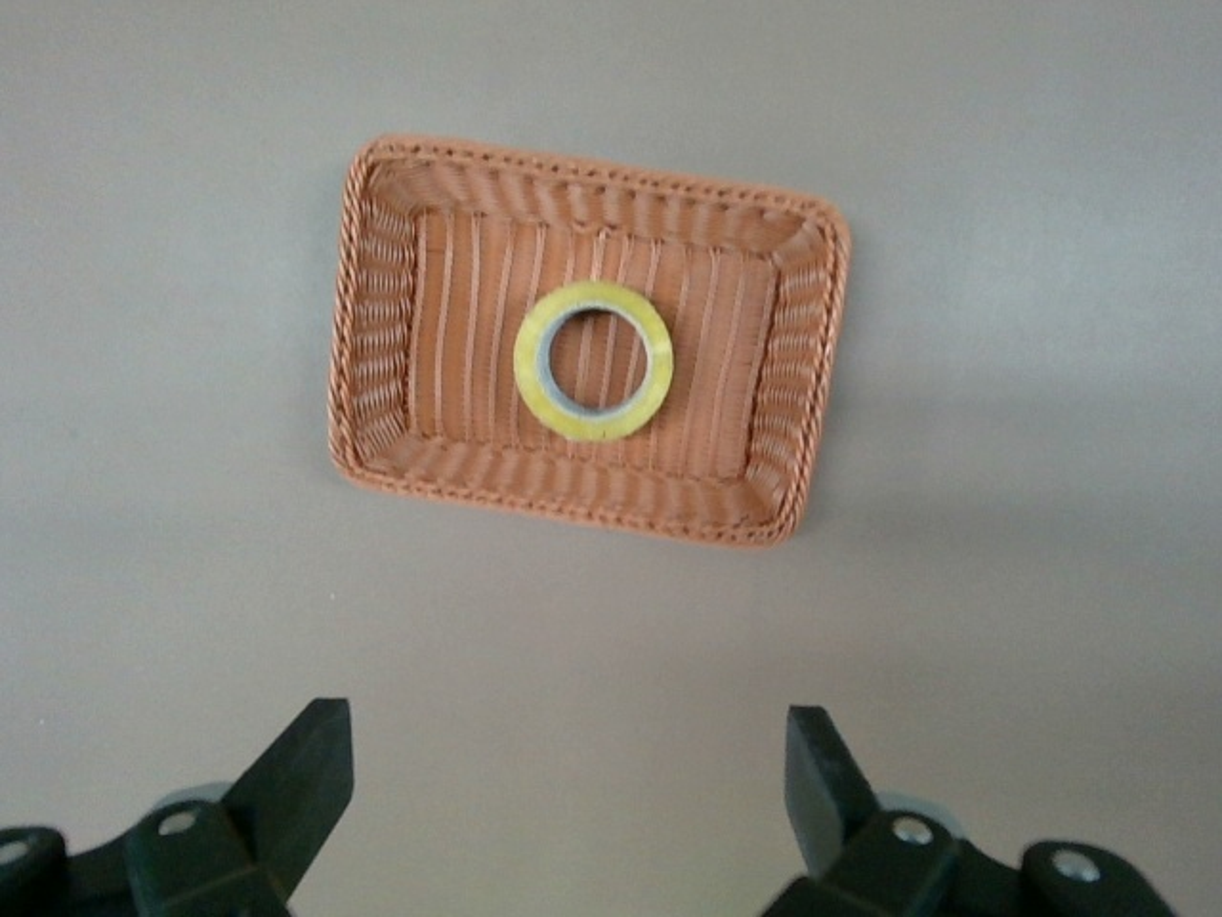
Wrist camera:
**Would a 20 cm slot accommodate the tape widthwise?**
yes

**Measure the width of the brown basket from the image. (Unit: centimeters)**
34.2 cm

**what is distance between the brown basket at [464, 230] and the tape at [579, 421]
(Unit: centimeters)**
17.2 cm

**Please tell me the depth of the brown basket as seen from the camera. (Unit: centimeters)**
55.7 cm

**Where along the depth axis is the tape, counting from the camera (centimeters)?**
53.2 cm

